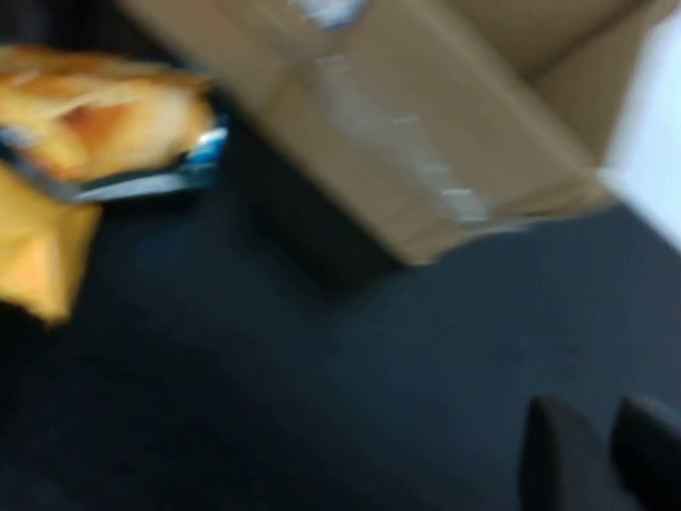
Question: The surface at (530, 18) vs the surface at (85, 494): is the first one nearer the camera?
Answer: no

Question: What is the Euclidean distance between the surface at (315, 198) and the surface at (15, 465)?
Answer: 9.3 in

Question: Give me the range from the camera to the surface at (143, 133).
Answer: 14.6 in

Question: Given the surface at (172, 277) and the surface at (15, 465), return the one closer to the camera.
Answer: the surface at (15, 465)

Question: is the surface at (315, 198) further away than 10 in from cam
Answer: yes

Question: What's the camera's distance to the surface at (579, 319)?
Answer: 20.3 in

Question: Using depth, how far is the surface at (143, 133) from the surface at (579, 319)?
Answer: 14.0 in

